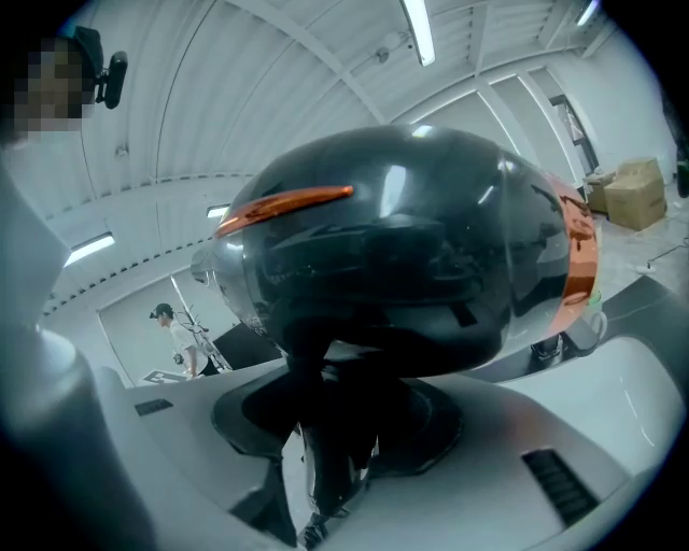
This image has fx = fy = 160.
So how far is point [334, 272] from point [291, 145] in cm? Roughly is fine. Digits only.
273
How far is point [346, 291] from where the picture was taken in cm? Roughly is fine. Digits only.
6
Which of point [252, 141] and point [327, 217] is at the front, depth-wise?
point [327, 217]
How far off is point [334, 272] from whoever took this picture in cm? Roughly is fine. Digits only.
6
